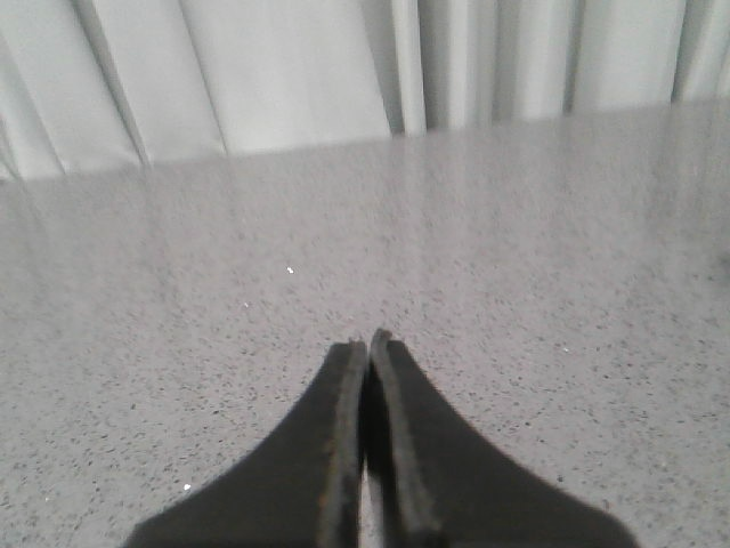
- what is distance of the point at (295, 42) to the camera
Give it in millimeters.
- Approx. 598 millimeters.
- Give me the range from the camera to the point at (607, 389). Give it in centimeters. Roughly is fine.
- Approx. 29 centimeters.
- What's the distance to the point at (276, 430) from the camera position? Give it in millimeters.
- Approx. 81 millimeters.
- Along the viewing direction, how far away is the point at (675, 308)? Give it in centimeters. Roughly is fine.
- Approx. 35 centimeters.
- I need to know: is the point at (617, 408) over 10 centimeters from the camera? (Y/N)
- Y.
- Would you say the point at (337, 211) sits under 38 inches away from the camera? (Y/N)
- Y.
